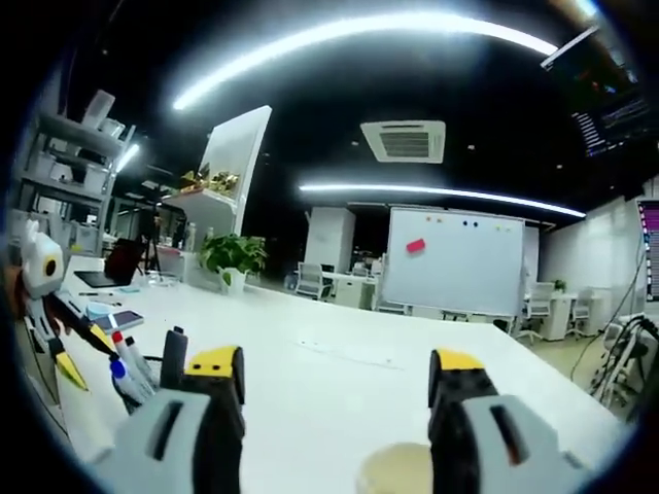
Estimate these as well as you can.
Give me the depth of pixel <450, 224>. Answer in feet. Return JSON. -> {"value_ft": 3.9}
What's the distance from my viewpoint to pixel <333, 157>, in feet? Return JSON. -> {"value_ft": 11.1}
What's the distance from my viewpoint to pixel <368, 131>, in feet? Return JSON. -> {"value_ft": 7.4}
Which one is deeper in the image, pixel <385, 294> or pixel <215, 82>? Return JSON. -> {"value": "pixel <215, 82>"}
